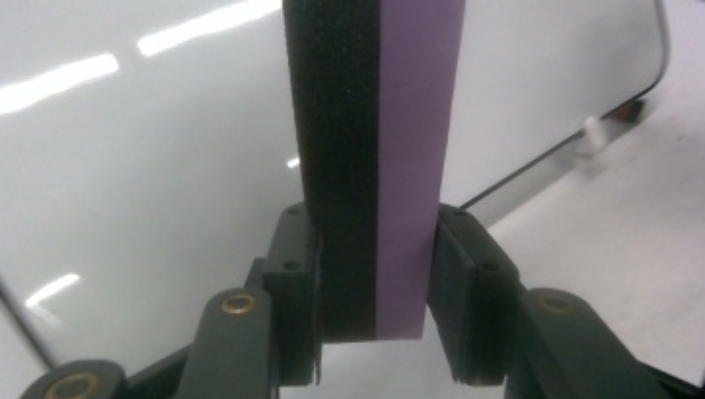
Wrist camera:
[INFO] lens-to-surface at (382, 146) distance: 0.074 metres
[INFO] distance from the surface at (234, 10) to the eraser @ (378, 152): 0.123 metres
[INFO] greater camera distance (the surface at (643, 259), the surface at (357, 61)): The surface at (643, 259)
[INFO] distance from camera to the surface at (234, 10): 0.165 metres
[INFO] lens-to-eraser @ (378, 152) distance: 0.074 metres
[INFO] distance between the surface at (184, 49) and the surface at (357, 61): 0.115 metres
[INFO] range the surface at (382, 146) to the surface at (610, 218): 0.232 metres
[INFO] the surface at (519, 220) depth: 0.250 metres
